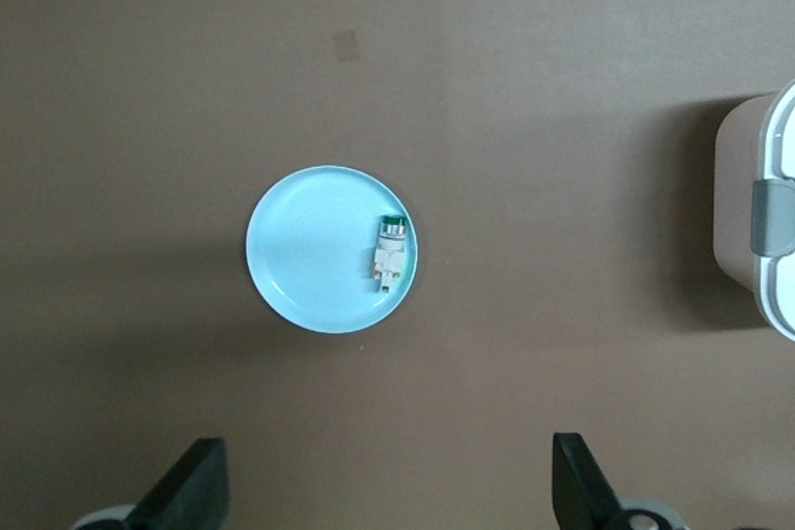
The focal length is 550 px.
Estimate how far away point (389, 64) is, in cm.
57.2
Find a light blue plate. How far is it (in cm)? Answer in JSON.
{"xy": [314, 225], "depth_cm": 60.3}
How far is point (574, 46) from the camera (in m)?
0.57
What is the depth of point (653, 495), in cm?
67.0
